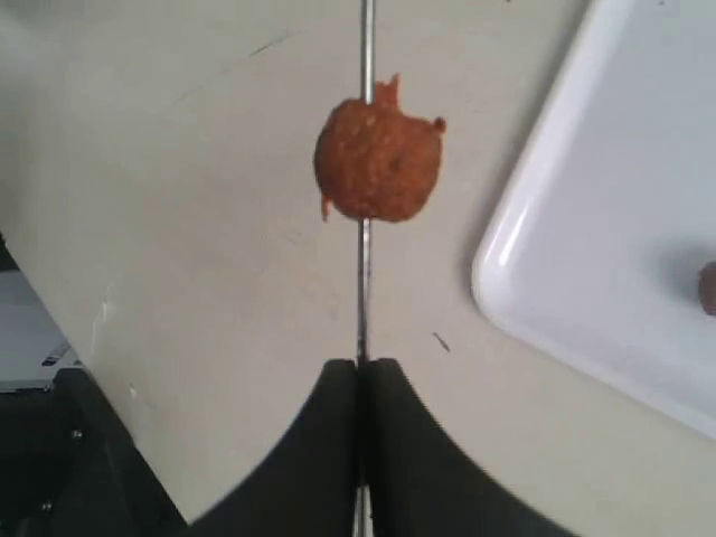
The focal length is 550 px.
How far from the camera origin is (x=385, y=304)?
341 millimetres

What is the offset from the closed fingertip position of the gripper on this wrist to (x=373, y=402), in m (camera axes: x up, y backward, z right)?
(0.006, 0.023, 0.001)

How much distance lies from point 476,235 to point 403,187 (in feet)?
0.74

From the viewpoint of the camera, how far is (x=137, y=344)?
1.647 feet

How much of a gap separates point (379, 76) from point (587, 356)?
0.23 m

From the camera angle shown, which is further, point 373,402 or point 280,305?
point 280,305

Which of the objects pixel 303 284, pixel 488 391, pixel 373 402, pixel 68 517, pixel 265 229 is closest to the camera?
pixel 373 402

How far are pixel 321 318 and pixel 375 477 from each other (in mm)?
278

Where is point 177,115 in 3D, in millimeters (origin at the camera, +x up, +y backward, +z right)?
(129, -547, -177)

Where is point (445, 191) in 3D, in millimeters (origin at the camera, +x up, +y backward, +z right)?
(33, -332, 54)

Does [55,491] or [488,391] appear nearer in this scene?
[488,391]

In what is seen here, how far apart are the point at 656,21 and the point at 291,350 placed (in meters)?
0.29

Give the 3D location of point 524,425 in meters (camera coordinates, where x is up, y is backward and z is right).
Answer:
(-0.088, -0.273, 0.083)

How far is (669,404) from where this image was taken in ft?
0.77

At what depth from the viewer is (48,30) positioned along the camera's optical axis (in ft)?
2.74

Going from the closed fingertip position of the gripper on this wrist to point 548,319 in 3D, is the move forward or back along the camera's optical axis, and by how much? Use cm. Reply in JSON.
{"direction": "forward", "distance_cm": 15.5}

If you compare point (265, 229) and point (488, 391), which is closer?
point (488, 391)

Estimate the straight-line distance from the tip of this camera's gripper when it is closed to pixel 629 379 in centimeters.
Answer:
17.6

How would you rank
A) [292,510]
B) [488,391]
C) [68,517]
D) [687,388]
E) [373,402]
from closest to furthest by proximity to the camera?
1. [292,510]
2. [373,402]
3. [687,388]
4. [488,391]
5. [68,517]

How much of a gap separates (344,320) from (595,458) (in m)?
0.17

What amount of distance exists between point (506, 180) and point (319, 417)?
0.802 feet

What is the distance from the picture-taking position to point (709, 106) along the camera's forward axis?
252 millimetres

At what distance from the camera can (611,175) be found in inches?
10.70

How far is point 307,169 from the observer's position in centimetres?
41.2

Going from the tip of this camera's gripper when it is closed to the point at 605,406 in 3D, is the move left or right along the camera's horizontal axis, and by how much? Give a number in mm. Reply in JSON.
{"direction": "right", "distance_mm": 112}

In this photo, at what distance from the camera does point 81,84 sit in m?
0.71

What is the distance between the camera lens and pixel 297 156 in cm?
42.3
